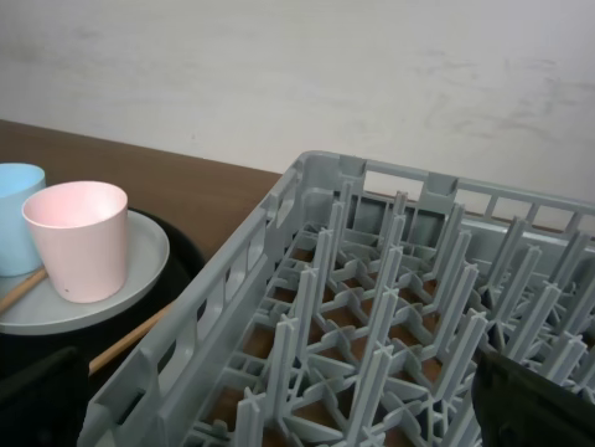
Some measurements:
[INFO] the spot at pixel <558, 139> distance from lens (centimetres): 55
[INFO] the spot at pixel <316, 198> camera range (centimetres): 41
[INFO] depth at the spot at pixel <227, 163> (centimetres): 67
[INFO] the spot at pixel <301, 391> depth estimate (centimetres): 28
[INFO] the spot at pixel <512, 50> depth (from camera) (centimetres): 51
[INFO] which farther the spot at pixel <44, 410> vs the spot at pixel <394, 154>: spot at pixel <394, 154>
